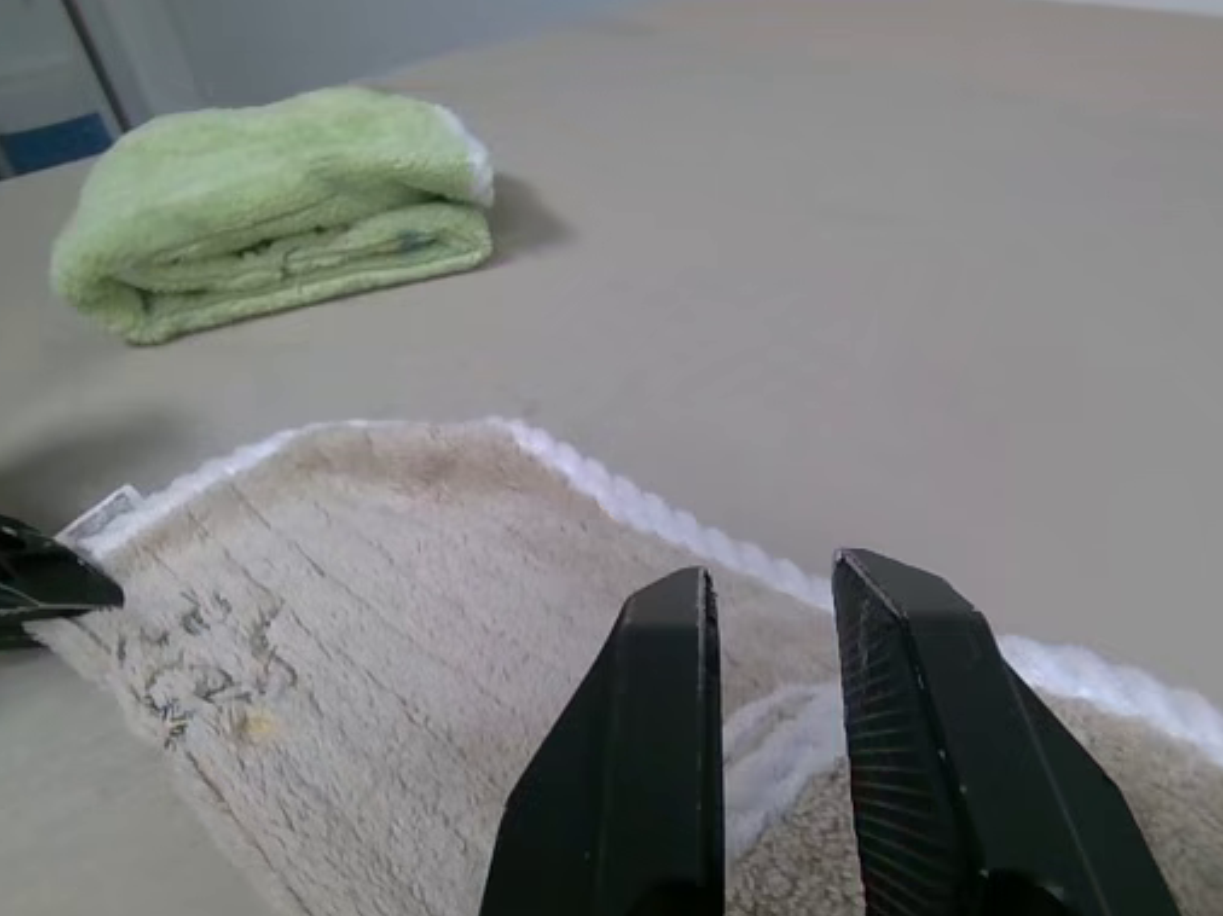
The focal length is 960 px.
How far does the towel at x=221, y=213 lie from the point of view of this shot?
About 32 centimeters.
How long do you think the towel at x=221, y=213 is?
Roughly 15 centimeters.
